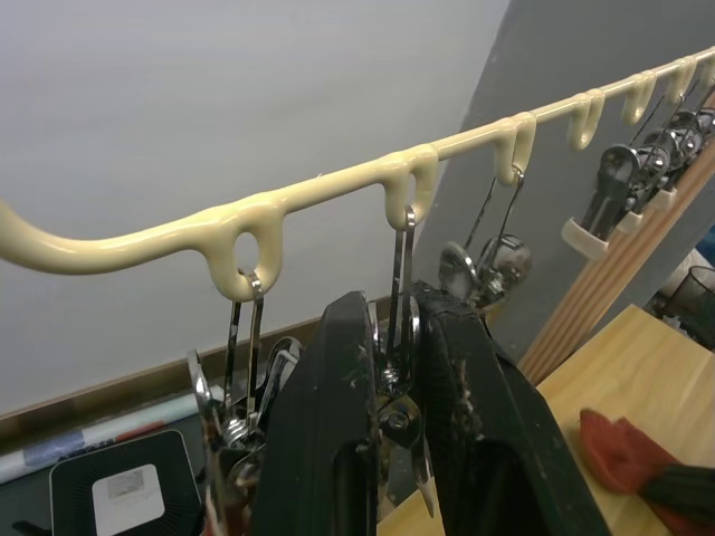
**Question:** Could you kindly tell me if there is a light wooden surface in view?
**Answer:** Yes, there is.

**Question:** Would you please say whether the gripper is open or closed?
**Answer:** The gripper is slightly open, with a metal item between its black fingers.

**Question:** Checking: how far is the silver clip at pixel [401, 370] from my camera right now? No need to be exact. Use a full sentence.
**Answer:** The silver clip at pixel [401, 370] sits 9 cm from the camera.

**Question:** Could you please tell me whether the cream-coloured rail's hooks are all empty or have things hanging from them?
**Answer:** Some of the hooks have metal items hanging from them.

